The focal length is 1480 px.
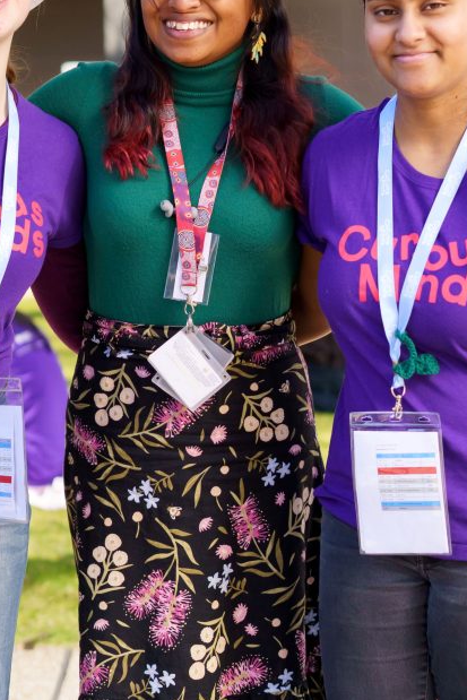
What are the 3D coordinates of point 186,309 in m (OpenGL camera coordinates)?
(-0.09, 0.08, -2.72)

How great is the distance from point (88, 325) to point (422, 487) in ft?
2.65

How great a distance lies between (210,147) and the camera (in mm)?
2778

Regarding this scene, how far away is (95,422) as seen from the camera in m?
2.75

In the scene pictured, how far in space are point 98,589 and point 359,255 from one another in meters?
0.82

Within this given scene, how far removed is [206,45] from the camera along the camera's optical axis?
2.73m

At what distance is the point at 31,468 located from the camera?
250 inches

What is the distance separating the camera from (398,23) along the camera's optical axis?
94.2 inches

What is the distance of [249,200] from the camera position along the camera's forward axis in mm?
2721

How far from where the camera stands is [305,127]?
2.79 m

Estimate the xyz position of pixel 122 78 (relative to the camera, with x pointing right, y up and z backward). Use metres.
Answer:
(-0.21, 0.52, -2.82)

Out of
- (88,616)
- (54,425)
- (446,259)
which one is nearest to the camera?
(446,259)

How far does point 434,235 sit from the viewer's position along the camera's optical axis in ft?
7.72

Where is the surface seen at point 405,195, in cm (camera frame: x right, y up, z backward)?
(28, 25, -241)

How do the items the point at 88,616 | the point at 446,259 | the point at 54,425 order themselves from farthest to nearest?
the point at 54,425
the point at 88,616
the point at 446,259

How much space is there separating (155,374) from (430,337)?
580mm

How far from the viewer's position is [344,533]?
2.49m

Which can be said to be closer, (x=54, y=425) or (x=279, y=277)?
(x=279, y=277)

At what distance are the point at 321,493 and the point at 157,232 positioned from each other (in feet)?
1.85

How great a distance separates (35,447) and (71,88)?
11.9 feet

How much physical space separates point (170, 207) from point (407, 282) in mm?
552

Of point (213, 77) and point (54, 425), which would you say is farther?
point (54, 425)

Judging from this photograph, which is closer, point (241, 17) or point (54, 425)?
point (241, 17)
